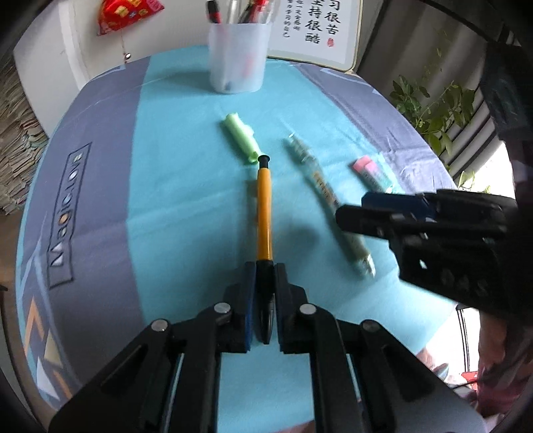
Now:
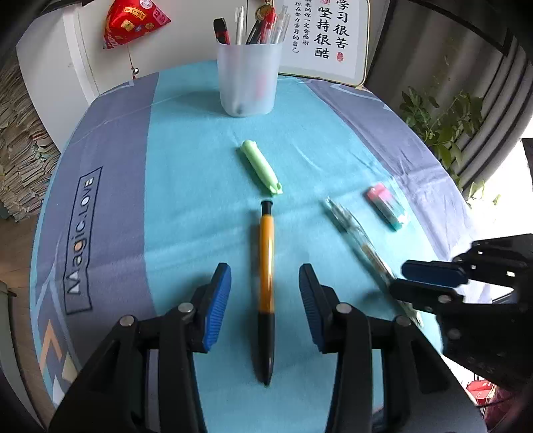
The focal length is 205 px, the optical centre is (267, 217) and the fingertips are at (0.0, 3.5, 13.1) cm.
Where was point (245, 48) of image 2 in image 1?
[235, 27]
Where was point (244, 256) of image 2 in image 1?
[226, 218]
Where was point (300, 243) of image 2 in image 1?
[284, 207]
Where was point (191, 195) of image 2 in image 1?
[176, 165]
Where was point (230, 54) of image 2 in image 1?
[220, 33]
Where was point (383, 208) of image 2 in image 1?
[369, 179]
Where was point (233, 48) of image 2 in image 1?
[224, 27]
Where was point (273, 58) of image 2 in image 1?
[263, 37]
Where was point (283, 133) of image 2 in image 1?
[270, 109]
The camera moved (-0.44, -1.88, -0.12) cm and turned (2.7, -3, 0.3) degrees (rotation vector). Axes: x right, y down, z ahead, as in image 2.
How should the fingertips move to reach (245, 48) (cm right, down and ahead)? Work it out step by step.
Same point in image 1: (235, 27)
Lens distortion: too large to triangulate
Estimated depth ≈ 14.7 cm
Right of the camera ≈ -2.2 cm
Down from the camera ≈ -16.3 cm
From the fingertips = (right, down, depth) - fingertips = (-2.2, -16.3, 14.7) - (0.0, 3.5, 13.1) = (-2.2, -19.8, 1.6) cm
Would the fingertips close on that exact spot? no
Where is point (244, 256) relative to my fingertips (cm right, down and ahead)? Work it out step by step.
Same point in image 1: (226, 218)
Lens distortion: small
Corrected for the turn = (226, 218) rotated by (-2.7, 3, -0.3) degrees = (237, 228)
Disparity in y = 228 - 256 = -28 px
Pixels from centre = 228 - 217 = 11 px
Depth = (focal length · move down - pixels from centre · move ahead) / disparity = (205 · (-1.88) - 11 · (-0.12)) / (-28) = (-385.4 - (-1.32)) / (-28) = -384.08 / (-28) = 13.7 cm
Right of the camera = (x - centre x) · depth / focal length = (244 - 267) · 13.7 / 205 = -1.5 cm
Down from the camera = (y - centre y) · depth / focal length = (256 - 217) · 13.7 / 205 = 2.6 cm
From the fingertips = (right, down, depth) - fingertips = (-1.5, 2.6, 13.7) - (0.0, 3.5, 13.1) = (-1.5, -0.9, 0.6) cm
Would the fingertips close on that exact spot? maybe
